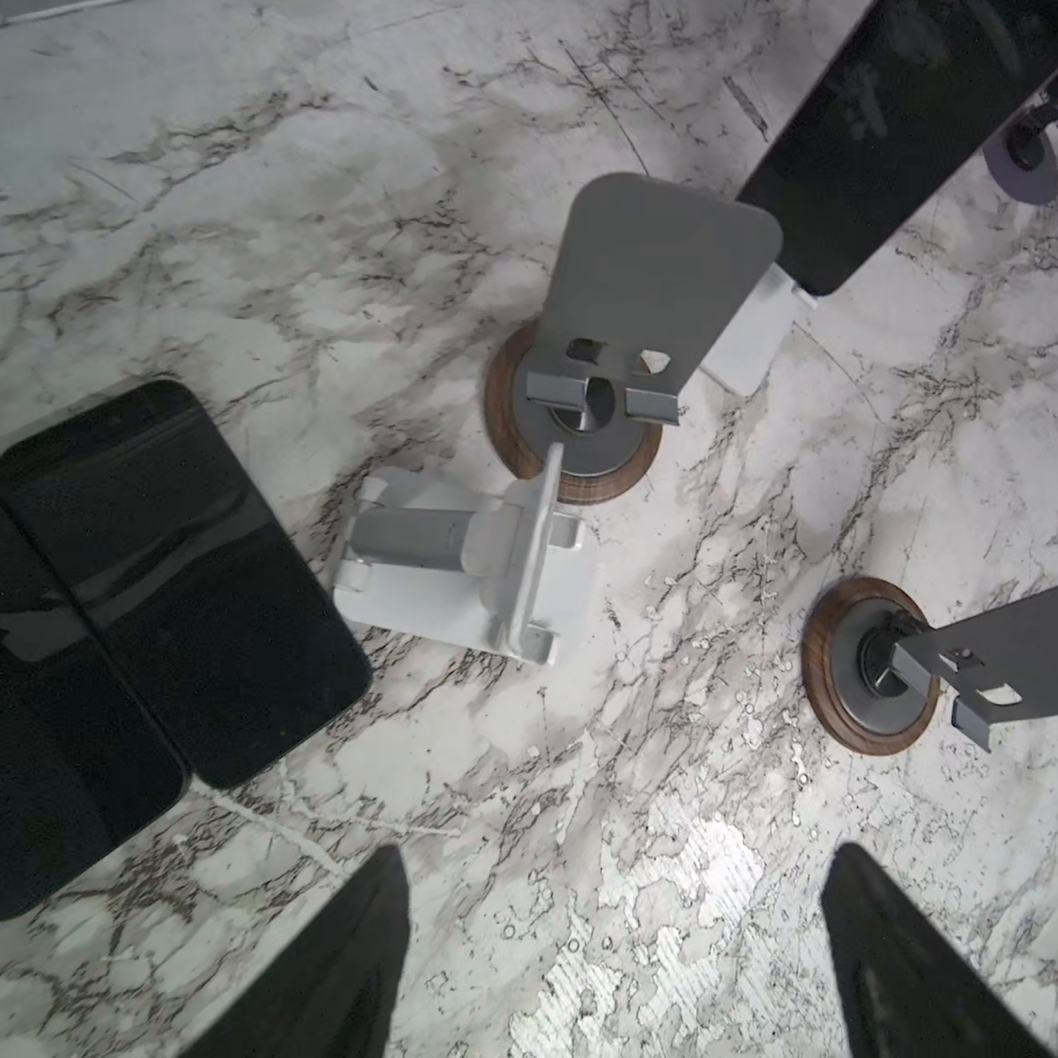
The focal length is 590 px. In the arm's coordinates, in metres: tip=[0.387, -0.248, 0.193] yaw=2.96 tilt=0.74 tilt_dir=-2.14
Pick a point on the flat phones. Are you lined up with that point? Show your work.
Flat phones: at (172, 577)
Going straight down, the gripper lands at: (471, 751)
Gap right in the picture ≈ -0.119 m
Gap up in the picture ≈ 0.068 m
Picture right, in the arm's axes = (cos(yaw), sin(yaw)) = (cos(2.96), sin(2.96)) = (-0.984, 0.181)
Picture up, in the arm's axes = (-sin(yaw), cos(yaw)) = (-0.181, -0.984)
Move = gap right × picture right + gap up × picture up = -0.119 × (-0.984, 0.181) + 0.068 × (-0.181, -0.984) = (0.105, -0.088) m
Target = tip + move = (0.387, -0.248) + (0.105, -0.088) = (0.492, -0.336) m
Distance to move = √(0.105² + (-0.088)²) = 0.137 m
Lined up (within 0.02 m)? 0.137 ≥ 0.02, so no
